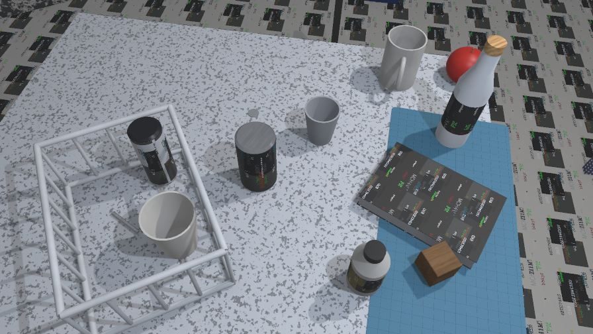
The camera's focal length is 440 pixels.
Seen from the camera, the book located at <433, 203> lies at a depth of 741 millimeters.
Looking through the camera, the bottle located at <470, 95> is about 732 millimeters away.
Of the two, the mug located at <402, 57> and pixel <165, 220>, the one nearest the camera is pixel <165, 220>.
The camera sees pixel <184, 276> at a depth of 688 millimeters.
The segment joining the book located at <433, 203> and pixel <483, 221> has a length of 85 millimeters.
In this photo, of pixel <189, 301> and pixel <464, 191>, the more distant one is pixel <464, 191>.
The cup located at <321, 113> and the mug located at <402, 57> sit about 193 millimeters from each other.
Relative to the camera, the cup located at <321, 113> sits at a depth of 836 millimeters.
